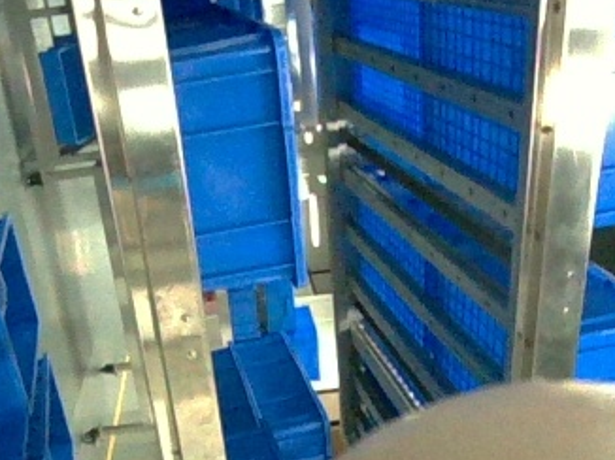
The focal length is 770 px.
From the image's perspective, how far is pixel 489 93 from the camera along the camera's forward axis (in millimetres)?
1406

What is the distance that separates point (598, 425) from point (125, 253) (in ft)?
2.962

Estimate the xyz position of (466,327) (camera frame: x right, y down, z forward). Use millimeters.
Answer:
(335, 209, 1625)

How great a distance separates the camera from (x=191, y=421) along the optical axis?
3.678ft

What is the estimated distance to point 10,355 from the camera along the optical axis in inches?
66.40

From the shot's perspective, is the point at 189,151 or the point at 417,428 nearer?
the point at 417,428

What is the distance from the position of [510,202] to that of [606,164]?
200mm

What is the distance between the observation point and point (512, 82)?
1398 mm

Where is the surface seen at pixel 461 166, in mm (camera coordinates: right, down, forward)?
(303, -121, 1579)

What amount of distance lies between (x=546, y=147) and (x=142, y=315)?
2.125 ft

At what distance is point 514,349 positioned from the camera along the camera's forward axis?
4.338ft

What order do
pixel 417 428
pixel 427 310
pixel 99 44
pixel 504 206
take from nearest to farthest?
pixel 417 428, pixel 99 44, pixel 504 206, pixel 427 310

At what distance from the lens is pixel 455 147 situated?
166.3 cm

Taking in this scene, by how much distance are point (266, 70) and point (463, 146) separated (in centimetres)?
71.5

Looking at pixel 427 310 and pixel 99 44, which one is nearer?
pixel 99 44

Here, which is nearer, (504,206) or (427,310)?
(504,206)

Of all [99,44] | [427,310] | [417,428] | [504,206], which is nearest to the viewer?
[417,428]

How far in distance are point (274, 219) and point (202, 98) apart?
0.194 metres

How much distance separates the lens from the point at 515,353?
52.03 inches

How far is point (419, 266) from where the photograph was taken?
1867 mm

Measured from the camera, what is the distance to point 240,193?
3.482 ft

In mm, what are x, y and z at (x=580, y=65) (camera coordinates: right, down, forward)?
(374, -224, 1129)

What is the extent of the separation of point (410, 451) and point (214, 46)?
0.961 meters
